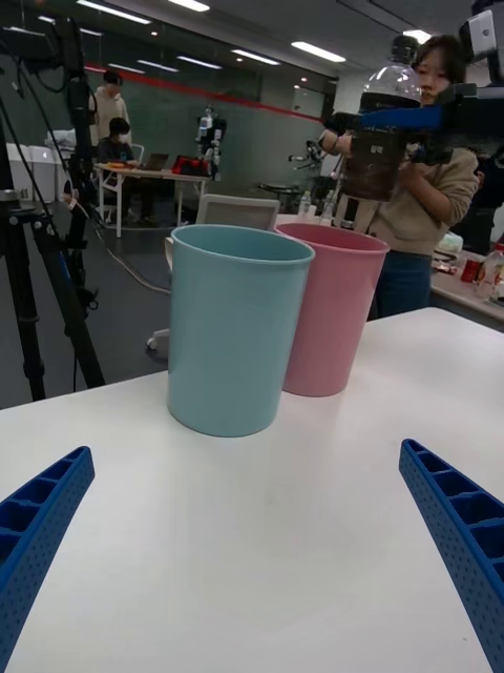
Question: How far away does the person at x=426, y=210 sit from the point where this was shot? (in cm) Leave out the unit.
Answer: 137.4

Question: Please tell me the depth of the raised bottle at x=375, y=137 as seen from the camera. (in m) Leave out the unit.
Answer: 0.443

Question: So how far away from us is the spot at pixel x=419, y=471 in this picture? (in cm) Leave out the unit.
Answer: 13.6

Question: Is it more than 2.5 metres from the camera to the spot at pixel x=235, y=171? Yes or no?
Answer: yes

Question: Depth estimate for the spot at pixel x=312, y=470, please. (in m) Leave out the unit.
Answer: 0.430

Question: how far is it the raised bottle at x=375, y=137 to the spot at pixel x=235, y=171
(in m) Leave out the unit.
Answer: 5.473

